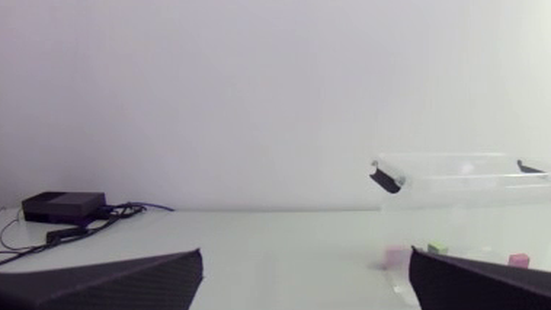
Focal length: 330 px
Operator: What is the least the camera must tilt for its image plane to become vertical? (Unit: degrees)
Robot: 8
